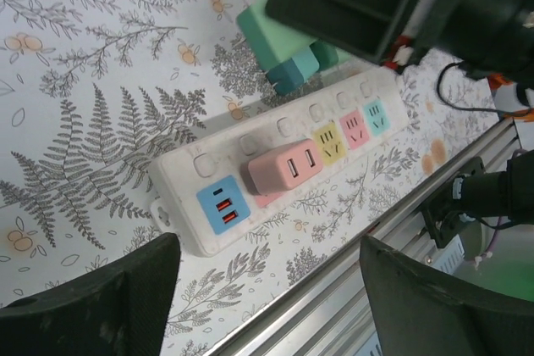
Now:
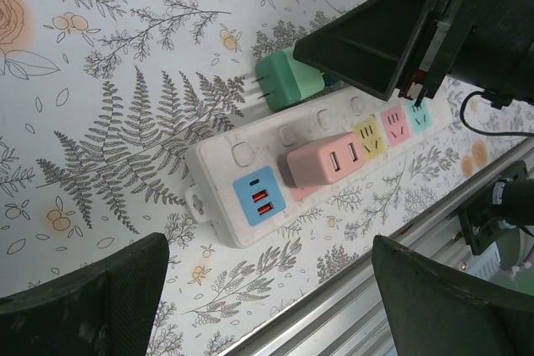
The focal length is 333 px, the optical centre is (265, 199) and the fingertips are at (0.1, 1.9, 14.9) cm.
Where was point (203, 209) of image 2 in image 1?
[169, 220]
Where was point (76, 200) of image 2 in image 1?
[38, 219]
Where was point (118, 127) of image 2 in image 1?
[79, 144]
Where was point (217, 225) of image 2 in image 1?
[183, 235]
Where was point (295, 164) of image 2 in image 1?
[257, 172]
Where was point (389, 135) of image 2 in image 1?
[349, 139]
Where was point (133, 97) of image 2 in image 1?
[92, 114]
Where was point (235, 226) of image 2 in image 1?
[201, 236]
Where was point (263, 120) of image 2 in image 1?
[224, 131]
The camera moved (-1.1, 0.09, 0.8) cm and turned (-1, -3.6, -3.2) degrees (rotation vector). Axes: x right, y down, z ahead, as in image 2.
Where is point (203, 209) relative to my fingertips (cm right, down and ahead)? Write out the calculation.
Same point in image 1: (169, 220)
Lens distortion: small, but the parallax is too slight for a reliable depth
Depth ≈ 23.6 cm
Right of the camera = (x - centre x) · depth / focal length = (203 - 265) · 23.6 / 333 = -4.4 cm
Down from the camera = (y - centre y) · depth / focal length = (209 - 199) · 23.6 / 333 = 0.7 cm
From the fingertips = (right, down, depth) - fingertips = (-4.4, 0.7, 23.6) - (0.1, 1.9, 14.9) = (-4.5, -1.2, 8.7) cm
Between the fingers? no
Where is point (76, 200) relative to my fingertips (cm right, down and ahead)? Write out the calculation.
Same point in image 1: (38, 219)
Lens distortion: small
Corrected for the turn = (38, 219) rotated by (1, 3.6, 3.2) degrees = (67, 201)
Parallax in x = 67 - 76 = -9 px, too small to triangulate
Depth ≈ 20.1 cm
Right of the camera ≈ -11.6 cm
Down from the camera ≈ 0.1 cm
From the fingertips = (right, down, depth) - fingertips = (-11.6, 0.1, 20.1) - (0.1, 1.9, 14.9) = (-11.7, -1.8, 5.2) cm
Between the fingers? no
